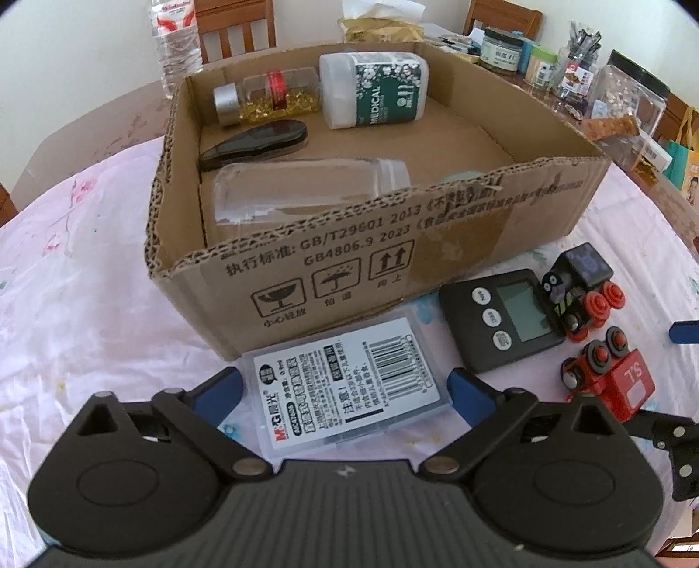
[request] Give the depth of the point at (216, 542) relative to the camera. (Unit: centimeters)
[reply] 3.7 cm
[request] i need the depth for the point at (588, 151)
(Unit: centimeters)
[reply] 15.3 cm
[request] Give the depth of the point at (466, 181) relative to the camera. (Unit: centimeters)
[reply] 11.5 cm
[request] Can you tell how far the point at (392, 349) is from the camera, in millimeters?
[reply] 150 mm
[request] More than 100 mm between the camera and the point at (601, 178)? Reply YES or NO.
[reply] YES
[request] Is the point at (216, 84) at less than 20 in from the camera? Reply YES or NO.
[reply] YES
